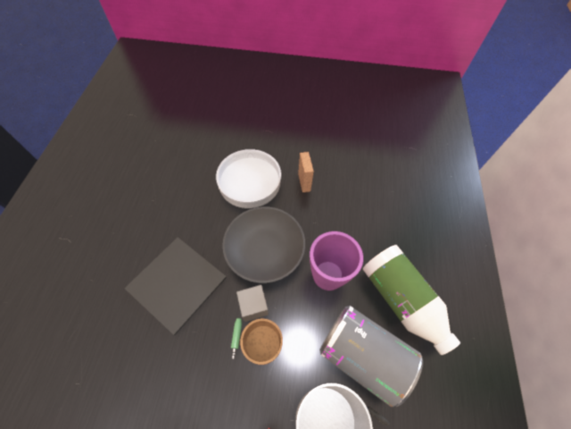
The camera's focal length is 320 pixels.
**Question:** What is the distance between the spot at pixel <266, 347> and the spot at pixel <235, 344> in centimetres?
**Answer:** 4

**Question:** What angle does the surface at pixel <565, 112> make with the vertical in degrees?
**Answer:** 0

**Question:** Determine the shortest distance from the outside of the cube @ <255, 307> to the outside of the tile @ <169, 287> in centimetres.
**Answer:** 4

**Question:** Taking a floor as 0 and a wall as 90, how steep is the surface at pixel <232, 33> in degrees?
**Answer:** 90

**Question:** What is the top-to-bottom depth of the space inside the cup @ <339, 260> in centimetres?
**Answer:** 8

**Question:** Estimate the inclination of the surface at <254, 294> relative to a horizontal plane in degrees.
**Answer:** 0

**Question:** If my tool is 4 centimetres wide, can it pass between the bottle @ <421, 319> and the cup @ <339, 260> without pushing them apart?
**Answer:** no

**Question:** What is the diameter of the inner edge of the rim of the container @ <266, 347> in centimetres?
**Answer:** 5

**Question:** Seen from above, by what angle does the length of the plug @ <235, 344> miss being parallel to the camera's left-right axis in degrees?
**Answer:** 85

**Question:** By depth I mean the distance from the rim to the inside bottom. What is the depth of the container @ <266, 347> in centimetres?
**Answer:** 3

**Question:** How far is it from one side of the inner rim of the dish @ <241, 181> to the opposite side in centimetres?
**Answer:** 11

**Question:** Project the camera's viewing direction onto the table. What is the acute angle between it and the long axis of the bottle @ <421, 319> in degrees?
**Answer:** 32

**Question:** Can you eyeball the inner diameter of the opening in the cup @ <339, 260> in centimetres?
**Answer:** 6

